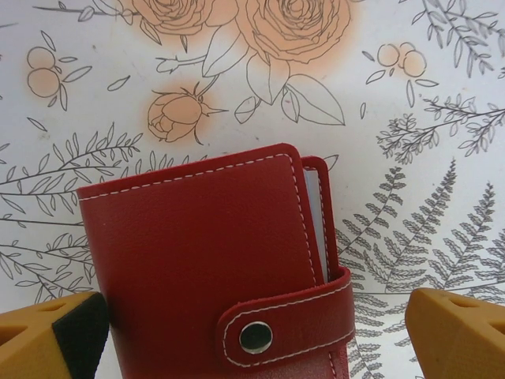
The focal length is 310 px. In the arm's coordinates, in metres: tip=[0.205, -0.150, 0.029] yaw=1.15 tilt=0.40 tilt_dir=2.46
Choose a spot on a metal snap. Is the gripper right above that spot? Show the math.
Metal snap: at (256, 335)
Spot straight below the gripper: (255, 305)
Error right in the image ≈ 0.000 m
Error up in the image ≈ -0.007 m
Image right, in the arm's axes = (cos(yaw), sin(yaw)) = (cos(1.15), sin(1.15)) = (0.408, 0.913)
Image up, in the arm's axes = (-sin(yaw), cos(yaw)) = (-0.913, 0.408)
Move = error right × image right + error up × image up = 0.000 × (0.408, 0.913) + (-0.007) × (-0.913, 0.408) = (0.006, -0.003) m
New position = tip + move = (0.205, -0.150) + (0.006, -0.003) = (0.211, -0.153) m
Distance to move = √(0.006² + (-0.003)²) = 0.007 m
Lined up (within 0.02 m)? 0.007 < 0.02, so yes
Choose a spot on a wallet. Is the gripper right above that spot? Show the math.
Wallet: at (225, 284)
Spot straight below the gripper: (255, 305)
Error right in the image ≈ -0.009 m
Error up in the image ≈ 0.008 m
Image right, in the arm's axes = (cos(yaw), sin(yaw)) = (cos(1.15), sin(1.15)) = (0.408, 0.913)
Image up, in the arm's axes = (-sin(yaw), cos(yaw)) = (-0.913, 0.408)
Move = error right × image right + error up × image up = -0.009 × (0.408, 0.913) + 0.008 × (-0.913, 0.408) = (-0.011, -0.005) m
New position = tip + move = (0.205, -0.150) + (-0.011, -0.005) = (0.194, -0.155) m
Distance to move = √((-0.011)² + (-0.005)²) = 0.012 m
Lined up (within 0.02 m)? 0.012 < 0.02, so yes
